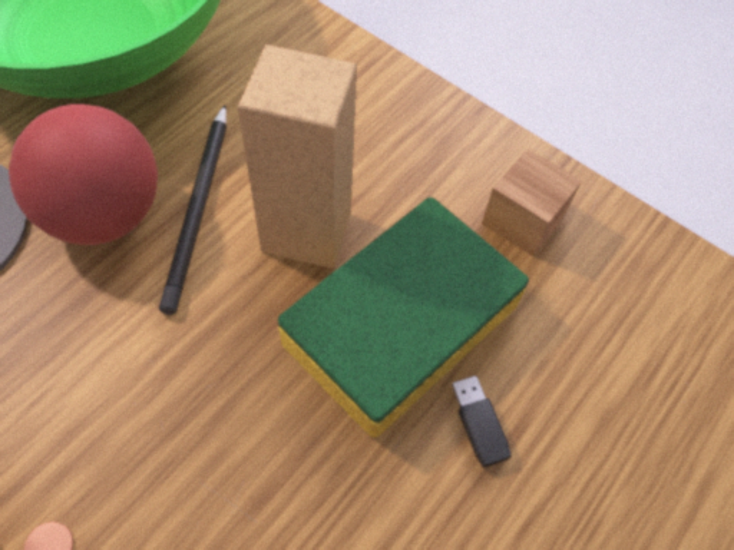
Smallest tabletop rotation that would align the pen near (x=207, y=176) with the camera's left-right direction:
83 deg
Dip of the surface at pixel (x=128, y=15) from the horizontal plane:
0 deg
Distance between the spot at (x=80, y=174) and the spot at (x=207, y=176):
7.8cm
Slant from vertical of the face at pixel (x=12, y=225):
90 deg
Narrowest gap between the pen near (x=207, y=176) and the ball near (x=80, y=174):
1.8cm
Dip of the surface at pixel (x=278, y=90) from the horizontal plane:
0 deg
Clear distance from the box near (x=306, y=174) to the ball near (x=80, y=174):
5.2cm
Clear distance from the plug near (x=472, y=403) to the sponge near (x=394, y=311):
0.6cm
